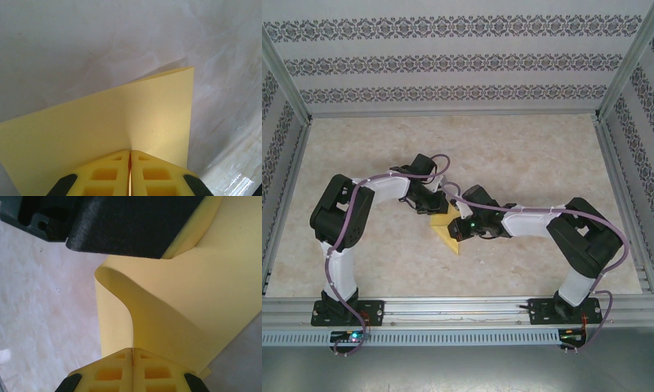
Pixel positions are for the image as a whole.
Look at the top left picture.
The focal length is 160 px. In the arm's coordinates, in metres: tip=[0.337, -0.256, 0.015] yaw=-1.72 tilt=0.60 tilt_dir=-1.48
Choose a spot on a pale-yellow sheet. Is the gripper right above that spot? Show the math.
Pale-yellow sheet: pixel (102, 123)
Spot straight below the gripper: (129, 157)
Offset right in the picture ≈ -0.016 m
Offset up in the picture ≈ 0.028 m
Picture right, in the arm's axes = (cos(yaw), sin(yaw)) = (cos(-1.72), sin(-1.72)) = (-0.149, -0.989)
Picture up, in the arm's axes = (-sin(yaw), cos(yaw)) = (0.989, -0.149)
Move = offset right * picture right + offset up * picture up = -0.016 * (-0.149, -0.989) + 0.028 * (0.989, -0.149) = (0.030, 0.012) m
Goal = tip + move = (0.337, -0.256) + (0.030, 0.012) = (0.367, -0.244) m
Distance to move = sqrt(0.030^2 + 0.012^2) = 0.032 m
Lined up (within 0.02 m)? 0.032 >= 0.02, so no
